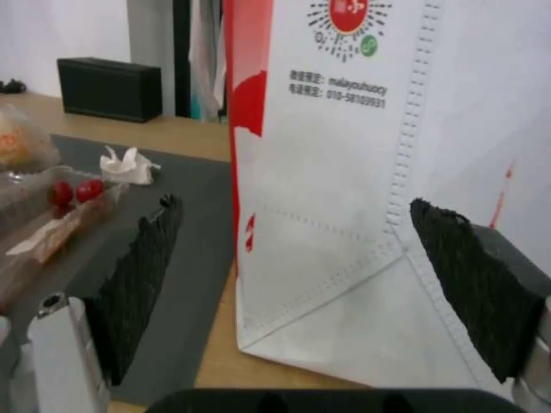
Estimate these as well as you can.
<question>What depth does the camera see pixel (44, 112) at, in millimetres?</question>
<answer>Looks like 668 mm.</answer>
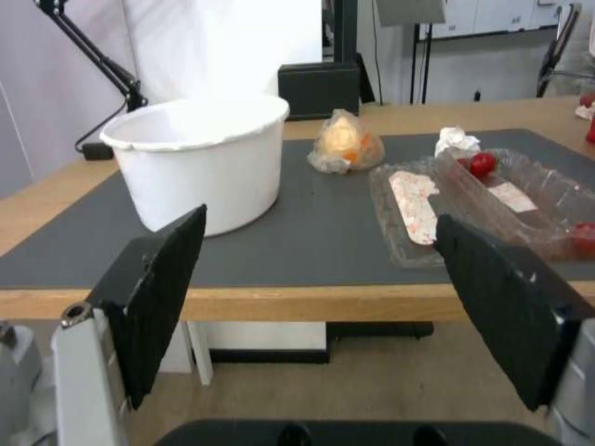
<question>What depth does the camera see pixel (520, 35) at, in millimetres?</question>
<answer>Looks like 2669 mm.</answer>
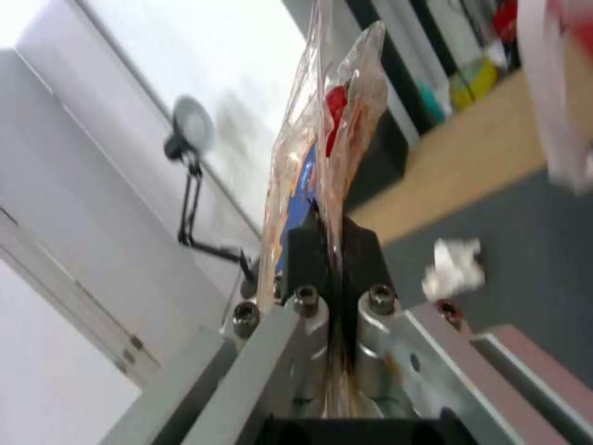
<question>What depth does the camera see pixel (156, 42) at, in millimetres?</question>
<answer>Looks like 916 mm.</answer>
